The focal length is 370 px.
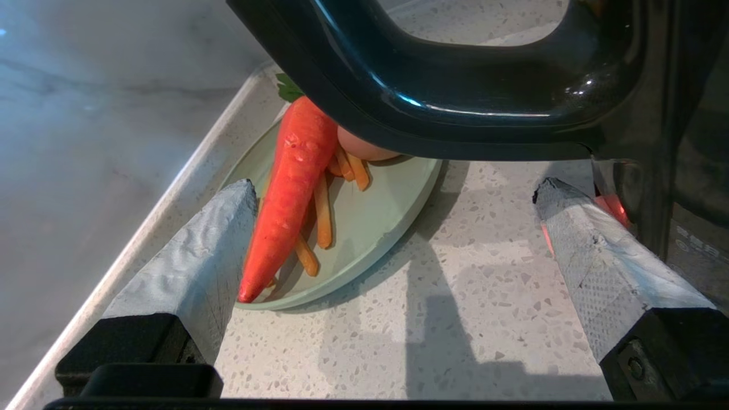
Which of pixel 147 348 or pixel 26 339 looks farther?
pixel 26 339

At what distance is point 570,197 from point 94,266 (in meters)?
0.34

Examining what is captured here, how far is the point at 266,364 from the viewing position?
0.21m

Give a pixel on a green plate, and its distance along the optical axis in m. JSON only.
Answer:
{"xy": [376, 199], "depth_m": 0.238}

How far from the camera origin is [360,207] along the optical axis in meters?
0.24

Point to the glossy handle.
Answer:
[455,91]

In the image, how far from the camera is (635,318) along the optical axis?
0.254 feet

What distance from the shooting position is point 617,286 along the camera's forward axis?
8.4 cm

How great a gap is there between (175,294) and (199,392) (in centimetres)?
2.4

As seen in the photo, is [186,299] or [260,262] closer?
[186,299]

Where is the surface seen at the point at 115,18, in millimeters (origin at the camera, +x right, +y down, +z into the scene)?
(-213, -162, 311)

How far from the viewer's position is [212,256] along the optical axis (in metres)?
0.09

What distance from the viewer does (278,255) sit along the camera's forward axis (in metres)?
0.22

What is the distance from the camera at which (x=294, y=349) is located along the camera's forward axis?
20.6 cm

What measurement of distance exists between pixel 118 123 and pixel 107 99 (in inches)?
0.81

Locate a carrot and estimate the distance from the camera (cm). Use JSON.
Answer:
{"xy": [290, 182], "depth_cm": 23.7}

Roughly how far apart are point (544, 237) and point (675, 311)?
94 millimetres

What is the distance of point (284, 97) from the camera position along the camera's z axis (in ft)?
1.09

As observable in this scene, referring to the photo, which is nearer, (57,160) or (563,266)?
(563,266)

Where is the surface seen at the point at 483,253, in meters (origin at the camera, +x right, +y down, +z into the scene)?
(0.057, 0.021, 0.178)
